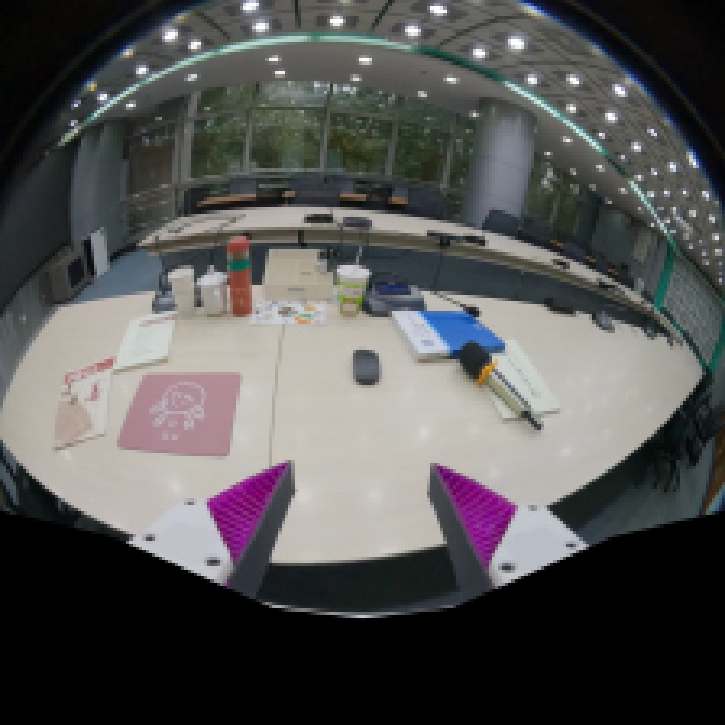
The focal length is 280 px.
1. Would you say the surface at (402, 493) sits under 0.24 meters away from the camera? Yes or no?
no
2. depth of the surface at (250, 166)
The camera is 3.876 meters from the surface at (250, 166).
3. Please report the distance between the lens and the surface at (364, 480).
Roughly 0.422 meters from the viewpoint.
4. which one closer to camera, the surface at (503, 286) or the surface at (338, 163)?
That would be the surface at (503, 286).
5. From where this photo was taken, how far away is the surface at (561, 548)?
Estimated at 0.061 meters.
